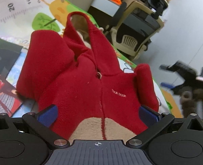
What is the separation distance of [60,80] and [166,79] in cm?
119.2

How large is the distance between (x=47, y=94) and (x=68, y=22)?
295 millimetres

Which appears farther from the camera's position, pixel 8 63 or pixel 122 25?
pixel 122 25

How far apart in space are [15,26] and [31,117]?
40.2 cm

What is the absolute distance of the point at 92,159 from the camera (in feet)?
0.165

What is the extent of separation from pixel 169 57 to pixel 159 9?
518mm

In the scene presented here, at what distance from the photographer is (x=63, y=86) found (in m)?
0.192

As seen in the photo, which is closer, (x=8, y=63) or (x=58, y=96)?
(x=58, y=96)

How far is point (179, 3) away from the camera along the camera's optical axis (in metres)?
1.178

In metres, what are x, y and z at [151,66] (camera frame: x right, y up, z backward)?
(0.596, 0.185, -1.433)

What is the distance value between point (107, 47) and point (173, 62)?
99.1cm

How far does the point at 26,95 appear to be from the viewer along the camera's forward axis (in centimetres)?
18.9

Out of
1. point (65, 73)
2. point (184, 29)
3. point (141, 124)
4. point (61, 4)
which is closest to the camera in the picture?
point (65, 73)

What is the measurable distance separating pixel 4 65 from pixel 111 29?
3.333 ft

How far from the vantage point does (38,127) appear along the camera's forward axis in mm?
73

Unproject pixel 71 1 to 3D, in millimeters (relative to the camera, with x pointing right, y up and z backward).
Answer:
(-321, 876, -1139)

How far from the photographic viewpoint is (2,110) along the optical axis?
0.154 m

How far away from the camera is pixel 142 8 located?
3.025 feet

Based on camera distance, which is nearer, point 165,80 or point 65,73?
point 65,73

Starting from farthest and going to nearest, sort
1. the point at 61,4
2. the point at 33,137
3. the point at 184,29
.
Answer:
the point at 184,29
the point at 61,4
the point at 33,137

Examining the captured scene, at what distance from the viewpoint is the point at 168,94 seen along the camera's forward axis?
62.3 centimetres

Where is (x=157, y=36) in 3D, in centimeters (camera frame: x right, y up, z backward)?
(74.1, 58.9, -148.3)

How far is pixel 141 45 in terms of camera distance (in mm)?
1289
